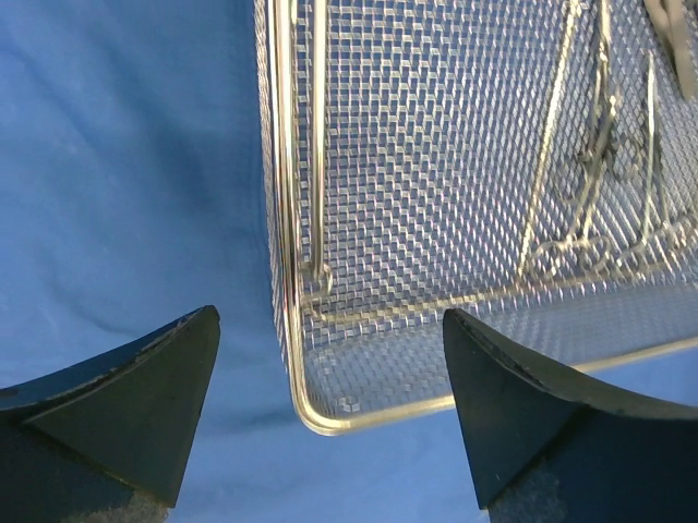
lens-to-spot at pixel (59, 348) distance:
0.202 m
depth to the spot at pixel (541, 232):
0.272 m
the spot at pixel (58, 464) compared to the spot at pixel (113, 294), nearer:
the spot at pixel (58, 464)
the spot at pixel (422, 194) depth from viewpoint:
0.234 m
